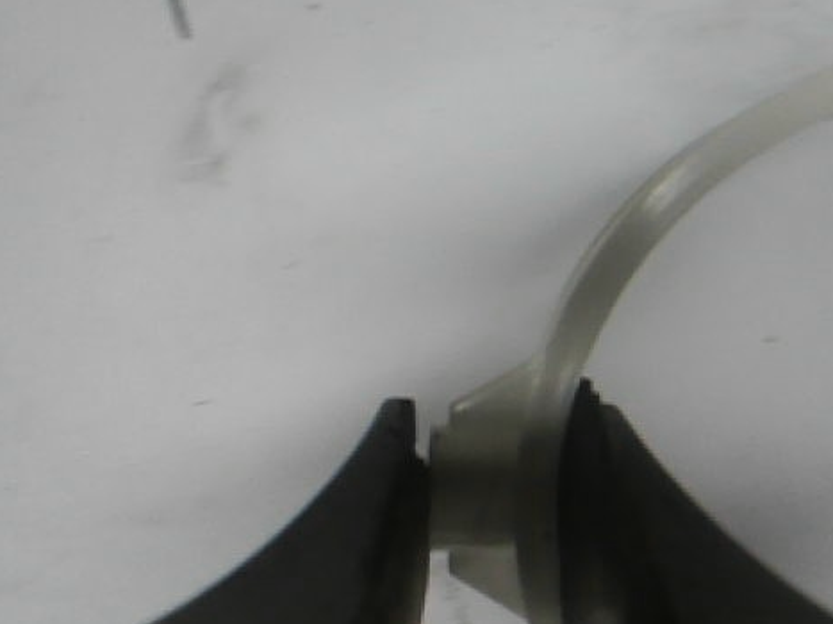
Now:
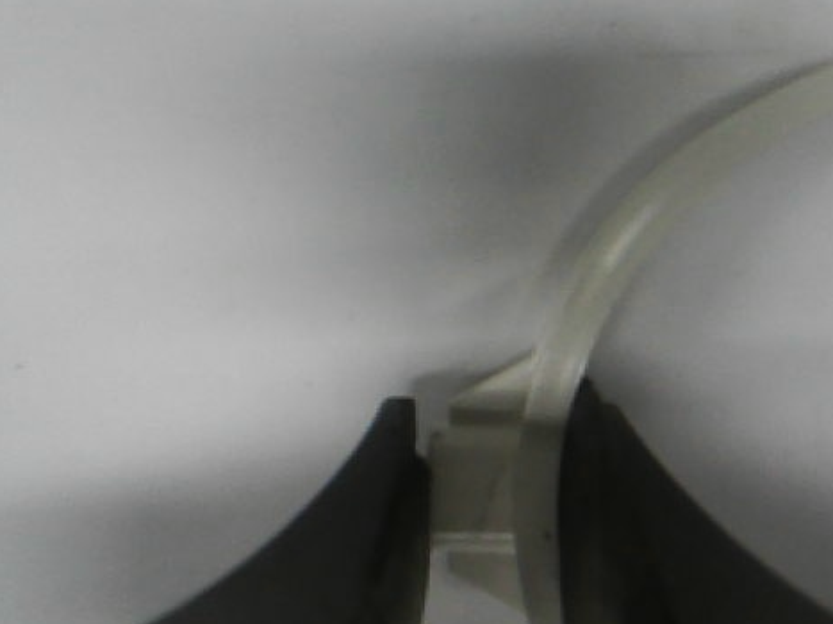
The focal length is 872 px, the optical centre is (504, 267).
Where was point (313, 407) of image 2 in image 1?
[598, 366]
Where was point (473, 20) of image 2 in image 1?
[621, 121]
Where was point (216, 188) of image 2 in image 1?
[508, 257]
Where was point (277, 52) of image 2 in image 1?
[519, 173]
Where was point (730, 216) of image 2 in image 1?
[803, 182]
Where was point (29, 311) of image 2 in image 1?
[426, 358]
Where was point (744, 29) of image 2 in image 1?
[774, 77]
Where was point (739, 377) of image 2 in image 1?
out of view
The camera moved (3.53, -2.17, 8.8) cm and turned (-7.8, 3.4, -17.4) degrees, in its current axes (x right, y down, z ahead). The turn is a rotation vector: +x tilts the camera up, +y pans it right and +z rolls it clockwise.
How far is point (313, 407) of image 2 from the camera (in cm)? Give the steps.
Match in image 1: (598, 366)
Lens distortion: small
Without the rotation = (598, 366) rotated by (7.8, -3.4, 17.4) degrees = (530, 264)
Parallax in x = 530 - 313 = 217 px
Pixels from centre = 530 - 504 = 26 px
Depth = (focal length * move right - pixels from centre * move ahead) / parallax = (872 * 3.53 - 26 * 8.8) / 217 = (3078.16 - 228.8) / 217 = 2849.36 / 217 = 13.1 cm
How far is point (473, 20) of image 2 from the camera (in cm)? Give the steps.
Match in image 1: (621, 121)
Lens distortion: small
Without the rotation = (621, 121) rotated by (7.8, -3.4, 17.4) degrees = (629, 34)
Parallax in x = 629 - 473 = 156 px
Pixels from centre = 629 - 504 = 125 px
Depth = (focal length * move right - pixels from centre * move ahead) / parallax = (872 * 3.53 - 125 * 8.8) / 156 = (3078.16 - 1100) / 156 = 1978.16 / 156 = 12.7 cm
